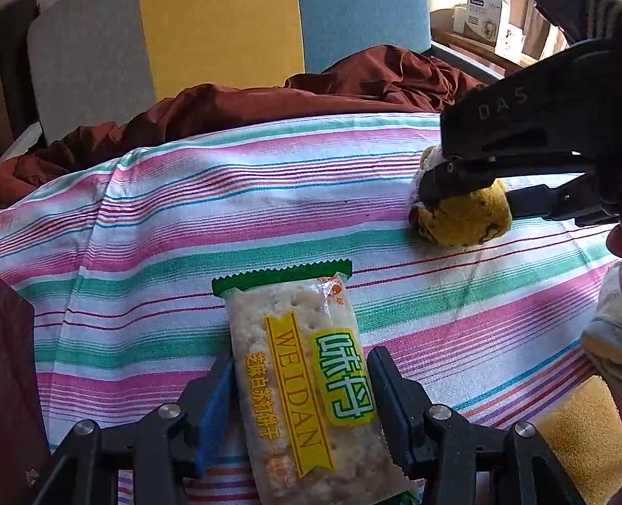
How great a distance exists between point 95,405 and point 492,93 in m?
0.209

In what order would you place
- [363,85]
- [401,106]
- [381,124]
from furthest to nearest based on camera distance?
[363,85]
[401,106]
[381,124]

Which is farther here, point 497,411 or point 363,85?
point 363,85

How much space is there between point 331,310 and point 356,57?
0.431m

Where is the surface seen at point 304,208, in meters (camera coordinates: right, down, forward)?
(-0.004, -0.027, 0.181)

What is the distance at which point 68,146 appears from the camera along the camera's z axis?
309 mm

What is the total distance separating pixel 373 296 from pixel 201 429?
99 millimetres

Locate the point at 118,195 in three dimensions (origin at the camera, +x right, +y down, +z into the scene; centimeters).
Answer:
(-15.1, -4.8, 20.0)

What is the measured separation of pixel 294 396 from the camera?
3.54 inches

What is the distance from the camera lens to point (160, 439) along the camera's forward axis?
0.057 meters

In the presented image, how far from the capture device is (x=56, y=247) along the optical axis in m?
0.166

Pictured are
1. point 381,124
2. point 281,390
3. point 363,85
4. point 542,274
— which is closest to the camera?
point 281,390

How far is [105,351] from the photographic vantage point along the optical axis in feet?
0.407

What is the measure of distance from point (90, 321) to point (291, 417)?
0.128m

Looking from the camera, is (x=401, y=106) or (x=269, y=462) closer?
(x=269, y=462)

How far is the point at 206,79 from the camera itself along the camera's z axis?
2.053 ft

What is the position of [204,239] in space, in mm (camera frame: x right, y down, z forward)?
(-61, -8, 164)

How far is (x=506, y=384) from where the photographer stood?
11.0 cm

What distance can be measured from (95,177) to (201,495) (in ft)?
0.839

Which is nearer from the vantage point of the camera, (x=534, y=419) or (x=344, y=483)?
(x=344, y=483)

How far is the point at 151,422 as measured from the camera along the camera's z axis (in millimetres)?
63

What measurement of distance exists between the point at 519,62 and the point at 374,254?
0.946 metres

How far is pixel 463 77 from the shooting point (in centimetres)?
46.0
